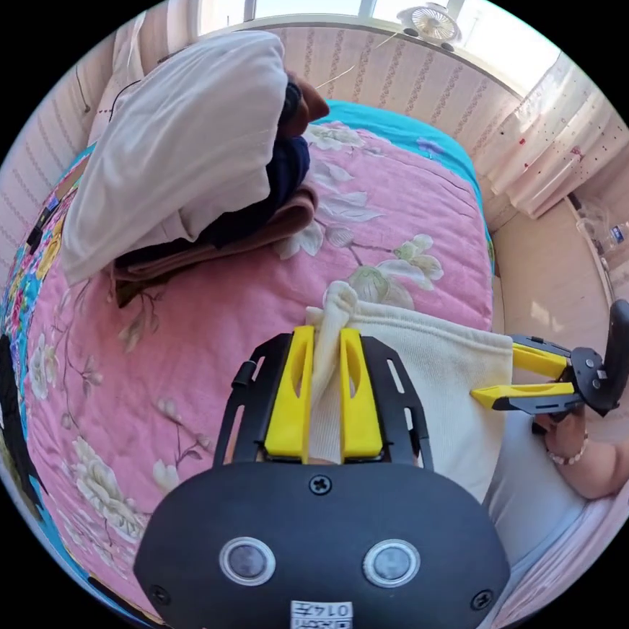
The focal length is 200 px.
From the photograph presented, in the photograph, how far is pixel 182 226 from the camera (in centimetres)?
16.1

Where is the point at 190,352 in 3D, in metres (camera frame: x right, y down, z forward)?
(-0.139, 0.040, 0.202)

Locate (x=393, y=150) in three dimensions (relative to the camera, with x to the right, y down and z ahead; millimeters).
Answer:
(168, -371, 350)

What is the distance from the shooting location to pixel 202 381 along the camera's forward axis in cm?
19.1

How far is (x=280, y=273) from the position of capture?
23.5cm

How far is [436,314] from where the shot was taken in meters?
0.224

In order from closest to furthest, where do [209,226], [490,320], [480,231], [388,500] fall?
[388,500]
[209,226]
[490,320]
[480,231]

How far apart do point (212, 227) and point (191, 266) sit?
0.089 meters

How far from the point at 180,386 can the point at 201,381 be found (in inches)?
1.14

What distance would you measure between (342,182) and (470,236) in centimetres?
23.9

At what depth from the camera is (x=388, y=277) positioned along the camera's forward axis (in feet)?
0.779

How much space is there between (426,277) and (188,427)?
33.6 centimetres

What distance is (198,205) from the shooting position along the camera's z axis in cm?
14.7

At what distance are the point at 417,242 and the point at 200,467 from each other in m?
0.390

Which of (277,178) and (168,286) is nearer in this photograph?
(277,178)

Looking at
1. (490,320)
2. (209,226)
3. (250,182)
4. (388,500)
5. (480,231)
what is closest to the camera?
(388,500)

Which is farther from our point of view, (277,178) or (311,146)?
(311,146)

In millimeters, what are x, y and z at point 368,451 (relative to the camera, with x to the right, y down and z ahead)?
(18, 46, 57)

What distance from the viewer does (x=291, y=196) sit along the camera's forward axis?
18.7 cm

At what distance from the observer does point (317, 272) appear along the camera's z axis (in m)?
0.236

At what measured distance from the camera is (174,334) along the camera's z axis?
21.0cm

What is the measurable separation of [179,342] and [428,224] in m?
0.384
